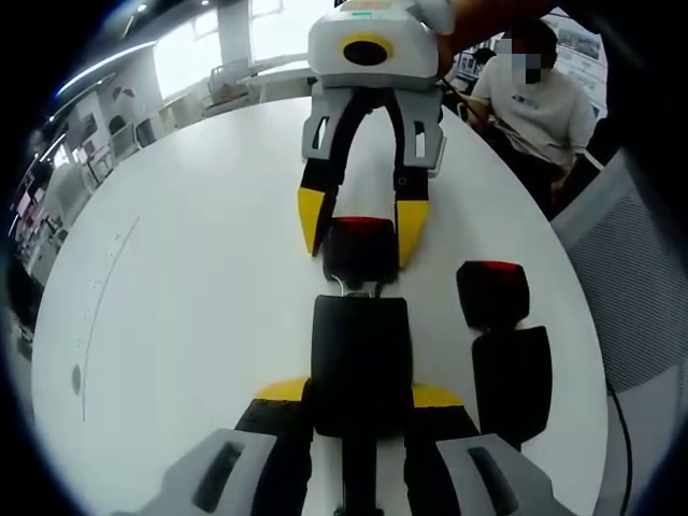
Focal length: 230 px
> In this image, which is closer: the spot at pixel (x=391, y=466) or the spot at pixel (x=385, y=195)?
spot at pixel (x=391, y=466)
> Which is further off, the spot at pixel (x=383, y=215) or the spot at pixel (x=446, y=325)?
spot at pixel (x=383, y=215)
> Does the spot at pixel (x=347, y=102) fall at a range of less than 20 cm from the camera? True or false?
true
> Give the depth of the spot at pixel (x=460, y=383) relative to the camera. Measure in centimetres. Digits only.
12.2
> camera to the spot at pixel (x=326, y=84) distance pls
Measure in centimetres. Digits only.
12.1
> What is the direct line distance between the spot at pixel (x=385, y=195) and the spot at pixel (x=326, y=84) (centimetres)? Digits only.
12.1
